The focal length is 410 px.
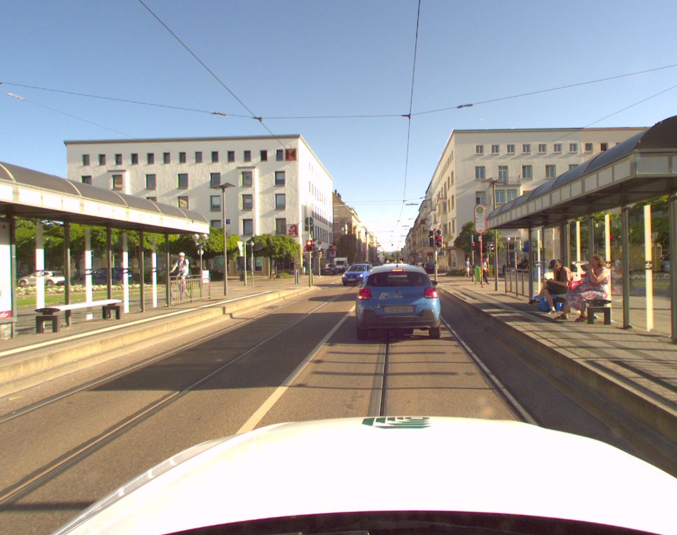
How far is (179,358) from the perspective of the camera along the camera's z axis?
731 centimetres

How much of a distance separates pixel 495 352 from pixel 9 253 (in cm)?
890

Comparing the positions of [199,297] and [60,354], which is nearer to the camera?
[60,354]

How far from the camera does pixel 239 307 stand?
1380cm

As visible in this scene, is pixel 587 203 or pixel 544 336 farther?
pixel 587 203

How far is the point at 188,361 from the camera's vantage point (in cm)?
711

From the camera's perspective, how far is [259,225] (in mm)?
54478

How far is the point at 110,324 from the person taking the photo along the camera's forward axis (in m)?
9.68

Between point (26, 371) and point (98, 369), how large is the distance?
0.84 metres

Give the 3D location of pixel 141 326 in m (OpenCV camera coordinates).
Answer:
(-3.97, 1.18, 9.06)

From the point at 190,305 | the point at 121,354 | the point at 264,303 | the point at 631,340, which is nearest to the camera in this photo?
the point at 631,340

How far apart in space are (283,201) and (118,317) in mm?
43946

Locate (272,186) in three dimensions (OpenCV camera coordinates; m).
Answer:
(-8.06, -10.23, 54.20)

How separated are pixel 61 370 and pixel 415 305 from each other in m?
5.56

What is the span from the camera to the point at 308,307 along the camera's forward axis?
48.5 feet

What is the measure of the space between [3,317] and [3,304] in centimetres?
24

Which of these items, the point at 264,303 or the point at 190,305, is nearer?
the point at 190,305

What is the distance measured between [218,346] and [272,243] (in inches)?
1428

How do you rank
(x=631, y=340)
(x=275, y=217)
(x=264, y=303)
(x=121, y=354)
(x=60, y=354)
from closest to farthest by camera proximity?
(x=631, y=340) → (x=60, y=354) → (x=121, y=354) → (x=264, y=303) → (x=275, y=217)

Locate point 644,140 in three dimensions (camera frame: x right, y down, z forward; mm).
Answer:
(3643, -1496, 4448)

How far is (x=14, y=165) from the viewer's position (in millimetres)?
7241

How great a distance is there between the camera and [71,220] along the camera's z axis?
32.1ft

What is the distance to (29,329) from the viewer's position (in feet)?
32.1
